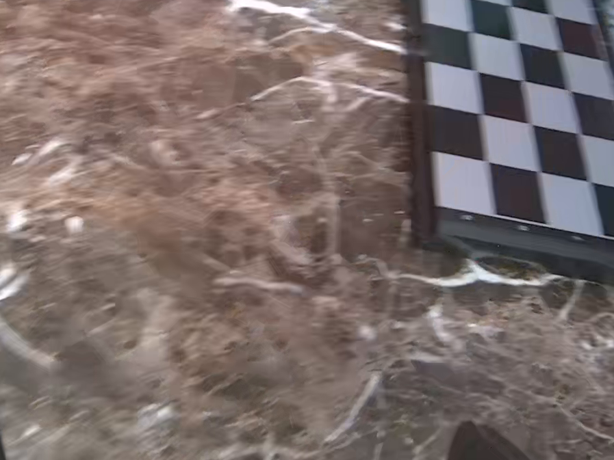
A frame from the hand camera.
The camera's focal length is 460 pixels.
<question>Pixel (560, 424) is how far from the camera? Roughly is fine.</question>
<answer>28 cm</answer>
<question>How far apart, point to point, are pixel (445, 255) and pixel (448, 442)? Roughly is fine.</question>
<answer>9 cm</answer>
<question>Am I right that pixel (448, 442) is closer to the camera than pixel (68, 396), or not? True or false?</question>
<answer>false</answer>
